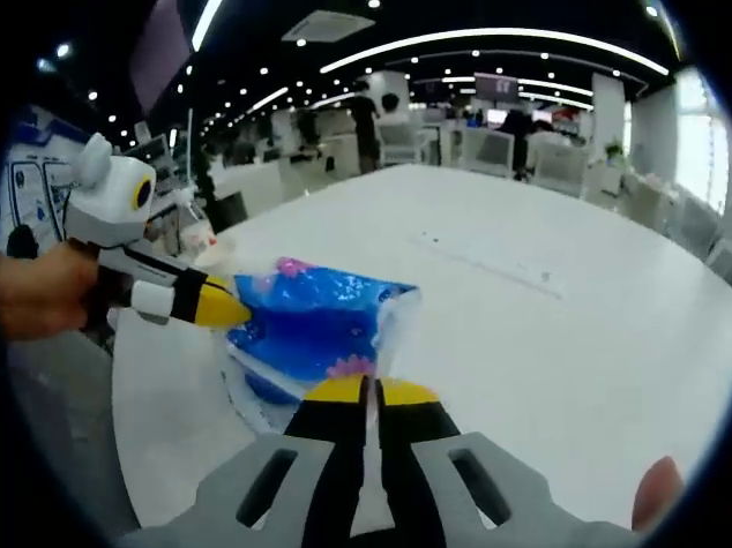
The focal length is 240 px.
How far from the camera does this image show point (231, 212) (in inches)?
69.27

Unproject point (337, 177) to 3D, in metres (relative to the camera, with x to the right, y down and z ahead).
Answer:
(-0.545, -1.853, 4.412)

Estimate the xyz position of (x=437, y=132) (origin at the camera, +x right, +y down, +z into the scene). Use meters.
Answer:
(1.029, -2.067, 3.033)

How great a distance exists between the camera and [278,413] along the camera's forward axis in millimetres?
180

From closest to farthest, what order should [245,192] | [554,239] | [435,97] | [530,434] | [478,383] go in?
[530,434], [478,383], [554,239], [245,192], [435,97]

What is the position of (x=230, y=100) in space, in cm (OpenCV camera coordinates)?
(-309.1, -388.9, 386.2)

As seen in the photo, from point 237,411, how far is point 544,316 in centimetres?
35.5

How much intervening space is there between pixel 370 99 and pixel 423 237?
3351mm

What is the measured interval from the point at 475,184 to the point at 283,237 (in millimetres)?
612

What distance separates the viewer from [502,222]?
456 millimetres

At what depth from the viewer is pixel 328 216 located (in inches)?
22.61

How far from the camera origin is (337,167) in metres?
4.867

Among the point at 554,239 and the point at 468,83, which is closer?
the point at 554,239

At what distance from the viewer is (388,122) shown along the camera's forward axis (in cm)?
233.3

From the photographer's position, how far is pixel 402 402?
0.269 ft

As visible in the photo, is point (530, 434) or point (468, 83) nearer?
point (530, 434)

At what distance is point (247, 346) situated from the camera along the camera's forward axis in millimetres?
162

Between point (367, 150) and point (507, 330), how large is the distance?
11.980 ft

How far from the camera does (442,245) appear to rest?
0.402 m

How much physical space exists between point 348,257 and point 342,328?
262 mm

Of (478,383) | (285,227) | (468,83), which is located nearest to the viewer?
(478,383)

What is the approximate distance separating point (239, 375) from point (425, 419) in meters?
0.217

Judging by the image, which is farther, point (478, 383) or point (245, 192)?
point (245, 192)
